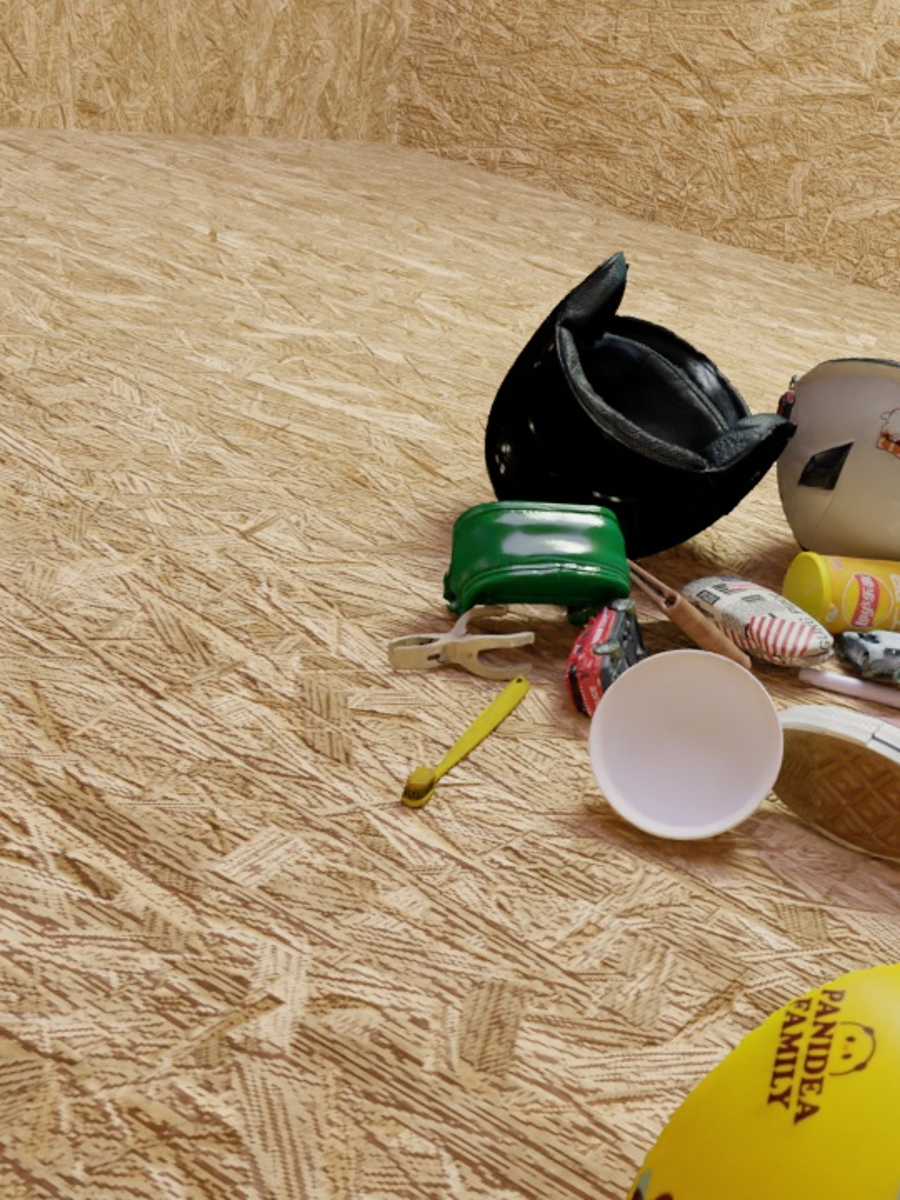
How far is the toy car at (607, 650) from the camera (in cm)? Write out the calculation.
Opposite edges: (637, 618), (568, 691)
True size across the line of sight ≈ 7.2 cm
Size in pixels = √((637 − 568)² + (691 − 618)²) = 100 px
Focal length ≈ 1530 px
Distance = focal length × true size / size in pixels = 1530 × 7.2 / 100 = 110.2 cm
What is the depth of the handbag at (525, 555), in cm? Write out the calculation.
Opposite edges: (449, 558), (629, 570)
True size across the line of sight ≈ 13.6 cm
Size in pixels = √((629 − 449)² + (570 − 558)²) = 180 px
Distance = focal length × true size / size in pixels = 1530 × 13.6 / 180 = 115.6 cm
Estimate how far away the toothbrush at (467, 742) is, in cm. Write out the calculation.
Opposite edges: (524, 677), (403, 804)
True size across the line of sight ≈ 11.3 cm
Size in pixels = √((524 − 403)² + (804 − 677)²) = 175 px
Distance = focal length × true size / size in pixels = 1530 × 11.3 / 175 = 98.8 cm
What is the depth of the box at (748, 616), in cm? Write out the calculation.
Opposite edges: (698, 578), (819, 663)
True size across the line of sight ≈ 11.9 cm
Size in pixels = √((819 − 698)² + (663 − 578)²) = 148 px
Distance = focal length × true size / size in pixels = 1530 × 11.9 / 148 = 123.0 cm
